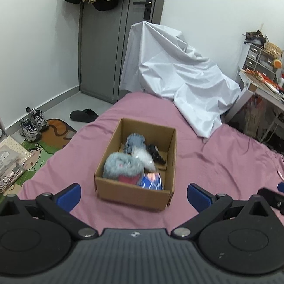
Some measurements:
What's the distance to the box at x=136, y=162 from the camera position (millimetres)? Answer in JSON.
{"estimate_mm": 342}

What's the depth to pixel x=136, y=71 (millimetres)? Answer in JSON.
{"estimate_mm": 820}

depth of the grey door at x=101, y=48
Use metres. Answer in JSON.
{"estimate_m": 1.218}

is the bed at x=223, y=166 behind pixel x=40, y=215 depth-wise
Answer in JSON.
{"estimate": true}

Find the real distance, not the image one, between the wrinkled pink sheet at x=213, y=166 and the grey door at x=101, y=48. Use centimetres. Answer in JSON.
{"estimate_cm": 129.6}

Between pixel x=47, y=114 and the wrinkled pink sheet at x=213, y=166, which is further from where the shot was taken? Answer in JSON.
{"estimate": "pixel x=47, y=114"}

